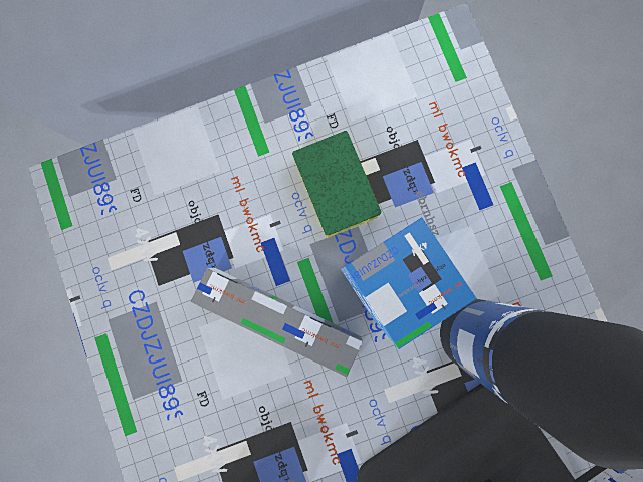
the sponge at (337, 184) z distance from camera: 45.7 cm
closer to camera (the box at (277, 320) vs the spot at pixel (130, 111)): the box at (277, 320)
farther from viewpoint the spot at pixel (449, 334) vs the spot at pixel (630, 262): the spot at pixel (630, 262)
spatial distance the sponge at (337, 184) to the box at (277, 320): 17.7 cm
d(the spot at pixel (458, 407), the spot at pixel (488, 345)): 16.6 cm
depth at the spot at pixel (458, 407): 45.0 cm
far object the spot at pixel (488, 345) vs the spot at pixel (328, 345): the spot at pixel (328, 345)
